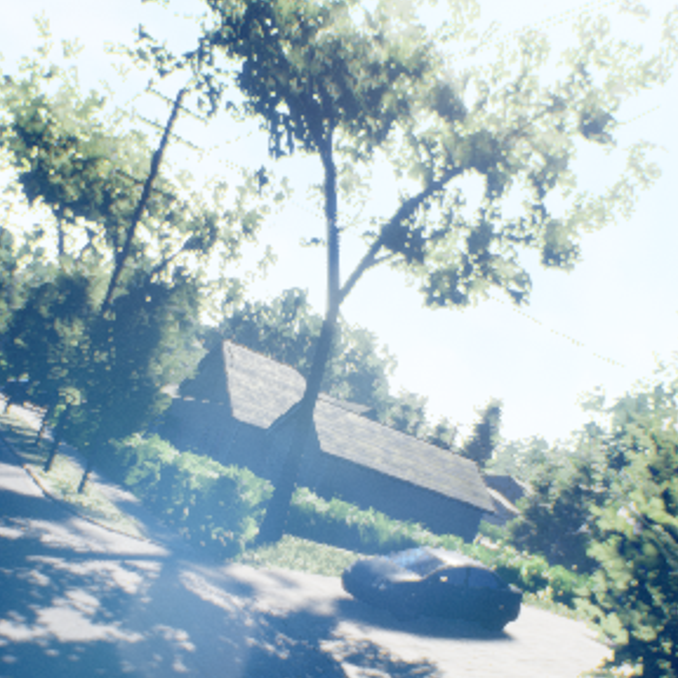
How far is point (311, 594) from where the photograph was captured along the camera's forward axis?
57.1 feet

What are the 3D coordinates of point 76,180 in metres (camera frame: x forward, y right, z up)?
(33.19, -11.41, 6.57)

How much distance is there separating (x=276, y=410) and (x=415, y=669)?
3140cm

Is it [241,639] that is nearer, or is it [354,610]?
[241,639]

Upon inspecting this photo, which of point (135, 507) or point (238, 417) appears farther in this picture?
point (238, 417)

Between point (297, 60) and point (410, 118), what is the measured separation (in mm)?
12045

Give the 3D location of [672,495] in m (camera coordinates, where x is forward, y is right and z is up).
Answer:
(6.24, 2.72, -1.33)

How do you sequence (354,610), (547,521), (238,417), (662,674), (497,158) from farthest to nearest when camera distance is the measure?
(547,521) > (238,417) > (497,158) > (354,610) > (662,674)

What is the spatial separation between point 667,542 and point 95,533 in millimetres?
13902

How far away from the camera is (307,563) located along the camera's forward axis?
22.1 metres

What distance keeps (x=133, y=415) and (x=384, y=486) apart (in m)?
17.9

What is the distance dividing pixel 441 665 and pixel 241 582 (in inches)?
194

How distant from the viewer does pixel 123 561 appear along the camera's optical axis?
14656mm

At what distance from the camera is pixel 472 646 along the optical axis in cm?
1668

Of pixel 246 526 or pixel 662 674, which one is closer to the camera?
pixel 662 674

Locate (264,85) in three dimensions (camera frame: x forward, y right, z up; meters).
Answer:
(23.93, -2.31, 7.37)

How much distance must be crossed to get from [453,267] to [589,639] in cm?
1251

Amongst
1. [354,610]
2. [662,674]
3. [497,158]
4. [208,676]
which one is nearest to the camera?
[662,674]

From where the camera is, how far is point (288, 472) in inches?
975

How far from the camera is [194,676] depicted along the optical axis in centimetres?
972

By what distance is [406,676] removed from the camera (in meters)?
13.3

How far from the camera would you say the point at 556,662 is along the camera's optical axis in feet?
56.7

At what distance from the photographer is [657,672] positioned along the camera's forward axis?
227 inches
